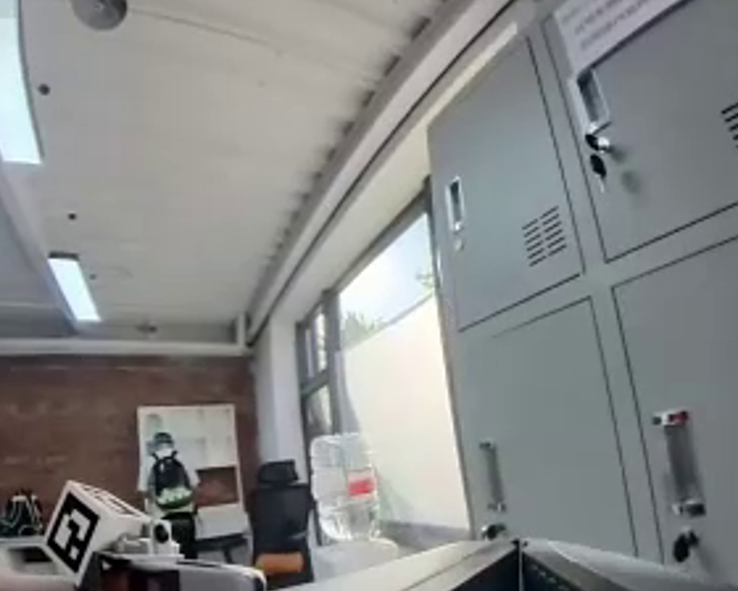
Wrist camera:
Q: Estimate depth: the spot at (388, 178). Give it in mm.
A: It's 2161 millimetres away.
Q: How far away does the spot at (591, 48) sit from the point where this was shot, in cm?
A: Looks like 43.5 centimetres.
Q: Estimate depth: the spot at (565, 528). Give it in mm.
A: 388 millimetres.
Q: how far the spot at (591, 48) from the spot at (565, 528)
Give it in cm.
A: The distance is about 62.8 centimetres.
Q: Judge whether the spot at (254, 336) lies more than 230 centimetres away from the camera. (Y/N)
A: Y
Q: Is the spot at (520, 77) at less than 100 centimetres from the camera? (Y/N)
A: Y
